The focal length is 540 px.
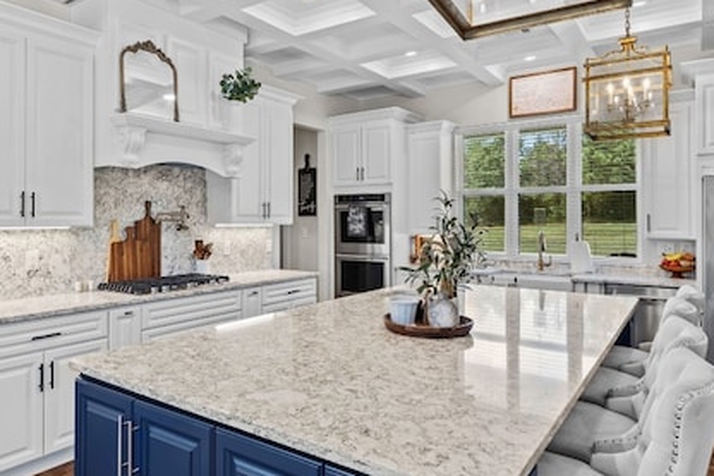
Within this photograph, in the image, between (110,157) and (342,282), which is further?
(342,282)

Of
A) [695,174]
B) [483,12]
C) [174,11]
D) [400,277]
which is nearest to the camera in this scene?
[483,12]

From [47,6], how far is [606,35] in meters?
4.42

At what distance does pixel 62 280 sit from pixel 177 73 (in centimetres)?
168

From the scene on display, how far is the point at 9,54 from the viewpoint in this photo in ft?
9.57

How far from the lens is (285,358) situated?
6.27 feet

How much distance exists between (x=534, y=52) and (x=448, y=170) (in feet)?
5.11

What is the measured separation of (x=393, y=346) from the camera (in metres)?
2.17

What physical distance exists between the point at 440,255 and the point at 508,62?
11.9 feet

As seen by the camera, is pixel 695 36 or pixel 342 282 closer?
pixel 695 36

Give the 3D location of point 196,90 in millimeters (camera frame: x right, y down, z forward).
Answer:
(-1235, -1133, 4038)

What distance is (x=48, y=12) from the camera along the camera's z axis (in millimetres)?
3475

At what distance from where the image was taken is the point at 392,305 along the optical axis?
2.44 meters

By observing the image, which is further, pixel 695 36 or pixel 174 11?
pixel 695 36

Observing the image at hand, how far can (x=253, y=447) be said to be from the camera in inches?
53.1

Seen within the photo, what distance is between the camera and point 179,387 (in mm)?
1560

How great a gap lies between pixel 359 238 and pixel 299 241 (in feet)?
2.95

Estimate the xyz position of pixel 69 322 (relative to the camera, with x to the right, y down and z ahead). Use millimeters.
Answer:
(-1626, 474, 2981)

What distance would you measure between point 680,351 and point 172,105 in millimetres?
3379

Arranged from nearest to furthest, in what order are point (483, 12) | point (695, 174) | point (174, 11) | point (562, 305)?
point (483, 12), point (562, 305), point (174, 11), point (695, 174)

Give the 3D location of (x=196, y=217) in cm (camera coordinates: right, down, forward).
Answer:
(-140, -18, 461)

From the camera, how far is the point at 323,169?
6.32 m

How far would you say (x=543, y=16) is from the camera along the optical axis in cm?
180
